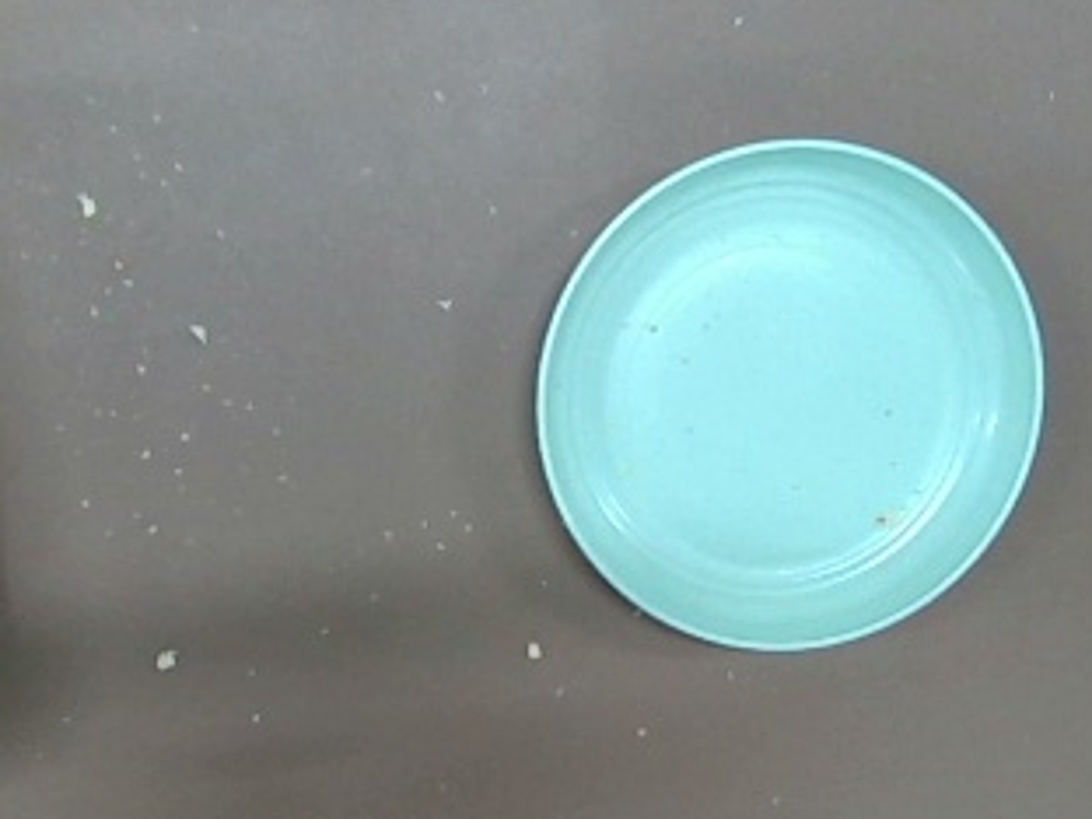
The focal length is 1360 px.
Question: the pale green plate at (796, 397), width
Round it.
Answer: 8 in

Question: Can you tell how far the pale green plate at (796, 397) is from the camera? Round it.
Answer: 21 in

